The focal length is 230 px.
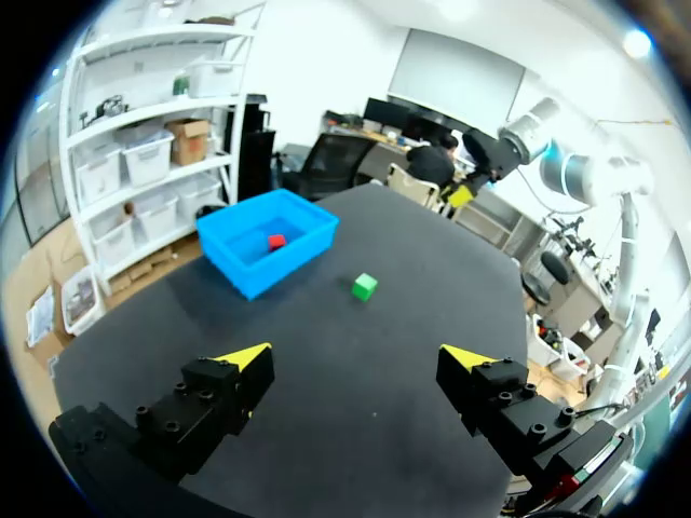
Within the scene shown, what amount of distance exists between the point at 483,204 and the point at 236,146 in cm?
281.1

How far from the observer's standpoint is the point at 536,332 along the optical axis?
124.3cm

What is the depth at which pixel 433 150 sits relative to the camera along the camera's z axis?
5.758 ft

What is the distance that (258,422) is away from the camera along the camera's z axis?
0.198 metres

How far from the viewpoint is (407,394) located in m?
0.279

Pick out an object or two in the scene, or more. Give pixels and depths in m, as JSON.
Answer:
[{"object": "box", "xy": [245, 267], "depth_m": 0.288}]

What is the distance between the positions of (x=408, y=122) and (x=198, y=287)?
324.8 centimetres

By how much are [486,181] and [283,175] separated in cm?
140.9

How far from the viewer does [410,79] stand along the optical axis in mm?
2479

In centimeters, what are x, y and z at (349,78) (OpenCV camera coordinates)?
(-7.4, -228.4, 211.3)

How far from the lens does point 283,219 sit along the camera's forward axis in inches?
20.30

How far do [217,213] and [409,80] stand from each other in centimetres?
355.5

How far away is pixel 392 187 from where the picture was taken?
6.049 feet

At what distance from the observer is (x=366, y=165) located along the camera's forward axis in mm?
2790

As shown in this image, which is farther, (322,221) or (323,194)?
(323,194)

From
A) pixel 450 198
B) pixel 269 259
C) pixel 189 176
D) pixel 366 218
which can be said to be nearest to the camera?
pixel 269 259

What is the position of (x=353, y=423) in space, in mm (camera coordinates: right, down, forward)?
(-2, 196, 231)

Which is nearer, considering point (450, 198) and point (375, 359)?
point (375, 359)
